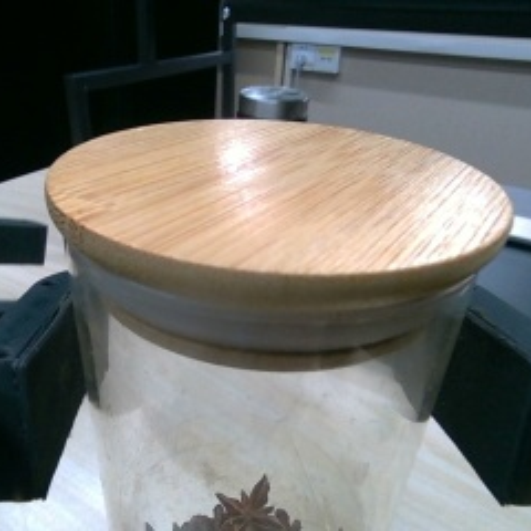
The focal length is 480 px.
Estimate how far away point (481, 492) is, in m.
0.206
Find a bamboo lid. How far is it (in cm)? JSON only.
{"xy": [259, 215], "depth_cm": 6.0}
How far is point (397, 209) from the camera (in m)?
0.063
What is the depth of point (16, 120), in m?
1.191
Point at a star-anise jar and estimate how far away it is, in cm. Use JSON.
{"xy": [282, 244], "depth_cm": 5.4}
